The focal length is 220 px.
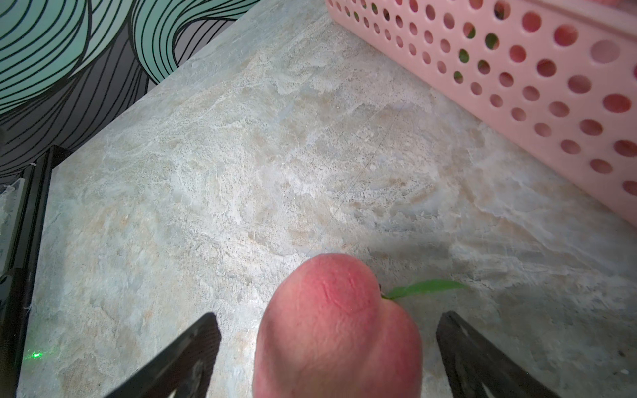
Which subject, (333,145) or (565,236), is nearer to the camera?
(565,236)

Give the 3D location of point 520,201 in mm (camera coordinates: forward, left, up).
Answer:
(138, -121, -3)

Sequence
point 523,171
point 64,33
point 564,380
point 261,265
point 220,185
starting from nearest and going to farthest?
point 564,380
point 523,171
point 261,265
point 220,185
point 64,33

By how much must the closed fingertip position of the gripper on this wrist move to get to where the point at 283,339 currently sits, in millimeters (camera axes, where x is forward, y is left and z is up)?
(-10, 16, 0)

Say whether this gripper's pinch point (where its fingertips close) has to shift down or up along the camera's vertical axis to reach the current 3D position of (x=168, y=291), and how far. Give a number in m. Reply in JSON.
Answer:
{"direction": "down", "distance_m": 0.028}

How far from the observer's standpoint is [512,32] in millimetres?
107

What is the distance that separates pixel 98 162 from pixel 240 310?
32.3cm

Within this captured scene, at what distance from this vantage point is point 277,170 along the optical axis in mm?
208

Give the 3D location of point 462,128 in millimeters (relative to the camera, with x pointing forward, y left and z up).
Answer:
(165, -102, 47)

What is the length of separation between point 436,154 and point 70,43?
1.605 ft

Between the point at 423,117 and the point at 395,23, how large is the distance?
0.229ft

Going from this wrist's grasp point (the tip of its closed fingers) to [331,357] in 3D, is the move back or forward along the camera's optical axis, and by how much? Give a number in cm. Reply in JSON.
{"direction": "back", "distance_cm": 1.7}

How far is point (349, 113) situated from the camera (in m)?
0.20

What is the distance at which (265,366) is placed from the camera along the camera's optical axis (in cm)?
8.6

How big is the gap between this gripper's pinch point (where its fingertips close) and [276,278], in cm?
8.4

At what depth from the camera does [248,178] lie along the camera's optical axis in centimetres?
21.6

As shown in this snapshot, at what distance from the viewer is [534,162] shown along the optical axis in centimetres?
14.2

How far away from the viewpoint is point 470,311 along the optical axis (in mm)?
127

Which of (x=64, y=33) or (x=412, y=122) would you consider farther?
(x=64, y=33)

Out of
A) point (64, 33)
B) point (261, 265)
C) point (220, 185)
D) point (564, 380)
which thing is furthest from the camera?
point (64, 33)

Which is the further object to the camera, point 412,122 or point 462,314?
point 412,122

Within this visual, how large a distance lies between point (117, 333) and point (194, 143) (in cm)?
18.7

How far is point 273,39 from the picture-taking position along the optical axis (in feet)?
0.93

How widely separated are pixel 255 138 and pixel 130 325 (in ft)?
0.64

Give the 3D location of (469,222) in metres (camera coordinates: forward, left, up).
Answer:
(0.143, -0.093, -0.015)

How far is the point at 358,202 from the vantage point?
0.17 m

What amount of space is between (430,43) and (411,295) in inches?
6.22
